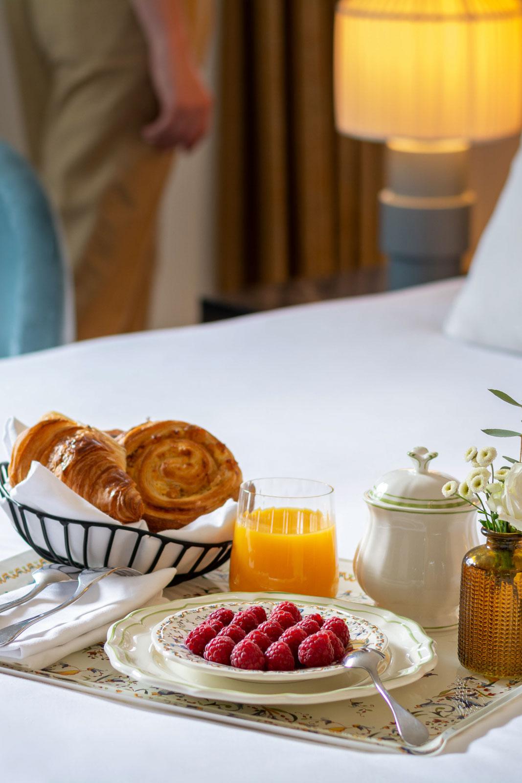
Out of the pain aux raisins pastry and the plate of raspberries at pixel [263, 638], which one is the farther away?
the pain aux raisins pastry

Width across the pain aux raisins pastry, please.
0.11 metres

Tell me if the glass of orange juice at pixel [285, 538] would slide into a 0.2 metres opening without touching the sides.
yes

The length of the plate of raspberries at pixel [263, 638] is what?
0.16 metres

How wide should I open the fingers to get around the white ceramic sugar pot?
0.09 metres

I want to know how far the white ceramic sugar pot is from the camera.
1.24 metres

